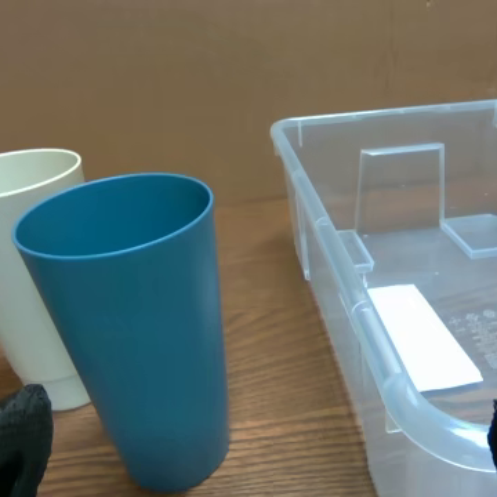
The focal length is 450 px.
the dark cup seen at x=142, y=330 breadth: 72 millimeters
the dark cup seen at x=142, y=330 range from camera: 191 millimeters
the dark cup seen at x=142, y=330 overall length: 175 millimeters
